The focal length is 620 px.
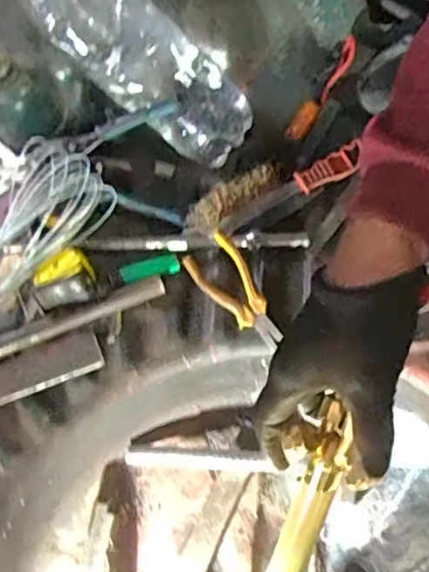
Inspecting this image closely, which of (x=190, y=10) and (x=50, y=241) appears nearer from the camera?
(x=50, y=241)

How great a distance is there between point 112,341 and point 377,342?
1.314 ft

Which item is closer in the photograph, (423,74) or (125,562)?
(423,74)

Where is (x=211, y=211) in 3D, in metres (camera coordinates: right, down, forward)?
(-0.002, -0.081, 0.732)

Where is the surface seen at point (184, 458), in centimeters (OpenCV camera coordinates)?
(-3.7, 21.1, 73.4)

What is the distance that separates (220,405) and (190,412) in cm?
4.1

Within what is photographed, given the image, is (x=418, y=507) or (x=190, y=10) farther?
(x=190, y=10)

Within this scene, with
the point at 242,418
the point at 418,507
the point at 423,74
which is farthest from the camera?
the point at 242,418

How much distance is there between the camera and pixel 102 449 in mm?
723

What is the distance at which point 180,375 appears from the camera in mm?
712

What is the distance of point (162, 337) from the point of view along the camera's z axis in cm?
71.0

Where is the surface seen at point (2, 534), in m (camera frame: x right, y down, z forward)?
(-0.222, 0.261, 0.624)

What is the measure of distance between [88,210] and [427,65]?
0.470 metres

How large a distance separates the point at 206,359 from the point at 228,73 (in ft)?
1.213

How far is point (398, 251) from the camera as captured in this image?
36.4 cm

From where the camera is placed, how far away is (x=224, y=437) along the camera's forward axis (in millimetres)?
783

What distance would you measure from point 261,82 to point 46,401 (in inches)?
19.18

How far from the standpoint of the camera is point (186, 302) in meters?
0.725

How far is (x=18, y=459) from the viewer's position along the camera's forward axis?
65.5 cm

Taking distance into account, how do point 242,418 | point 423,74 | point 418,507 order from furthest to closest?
point 242,418 → point 418,507 → point 423,74

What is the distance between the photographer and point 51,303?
0.702 meters

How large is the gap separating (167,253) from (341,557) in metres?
0.410

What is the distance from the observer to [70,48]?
2.454ft
